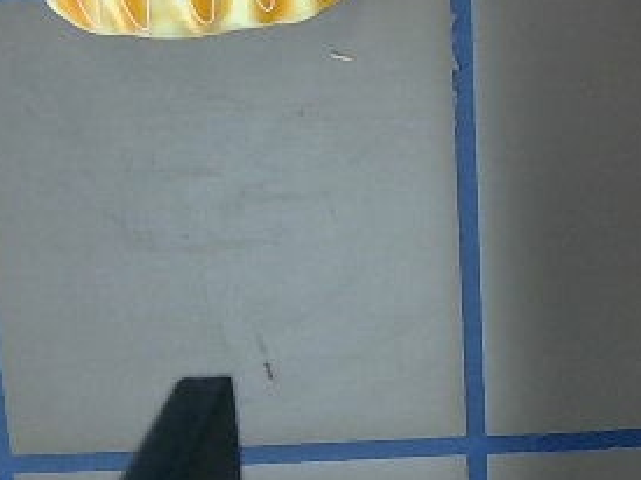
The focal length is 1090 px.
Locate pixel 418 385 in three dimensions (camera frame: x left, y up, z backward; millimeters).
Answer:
(-49, -72, -546)

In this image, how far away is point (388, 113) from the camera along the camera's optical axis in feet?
1.676

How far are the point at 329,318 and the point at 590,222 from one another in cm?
13.5

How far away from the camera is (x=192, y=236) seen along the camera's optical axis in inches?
21.24

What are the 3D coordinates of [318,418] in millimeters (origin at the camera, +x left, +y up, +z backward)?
(0, -88, -558)

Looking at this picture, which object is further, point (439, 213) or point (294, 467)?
point (294, 467)

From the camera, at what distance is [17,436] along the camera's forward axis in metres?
0.580

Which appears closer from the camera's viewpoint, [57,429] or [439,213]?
[439,213]

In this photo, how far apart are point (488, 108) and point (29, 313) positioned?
0.243 metres

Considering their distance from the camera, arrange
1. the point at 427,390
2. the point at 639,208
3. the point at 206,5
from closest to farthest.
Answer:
the point at 206,5
the point at 639,208
the point at 427,390

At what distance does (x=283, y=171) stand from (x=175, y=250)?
2.57 inches

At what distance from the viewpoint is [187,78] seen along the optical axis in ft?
1.700

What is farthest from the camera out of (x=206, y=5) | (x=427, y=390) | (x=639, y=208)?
(x=427, y=390)

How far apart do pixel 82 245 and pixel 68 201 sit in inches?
0.88

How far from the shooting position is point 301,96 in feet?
1.686

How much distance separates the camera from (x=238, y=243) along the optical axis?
21.16 inches

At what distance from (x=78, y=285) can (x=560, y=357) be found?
9.30 inches

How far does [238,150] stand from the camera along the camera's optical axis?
0.525m

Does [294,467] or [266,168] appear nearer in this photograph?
[266,168]

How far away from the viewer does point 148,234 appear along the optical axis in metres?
0.542

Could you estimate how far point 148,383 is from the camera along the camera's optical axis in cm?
56.3

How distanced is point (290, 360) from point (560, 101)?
0.183 m

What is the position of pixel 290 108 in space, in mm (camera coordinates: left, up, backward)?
(14, 62, -516)
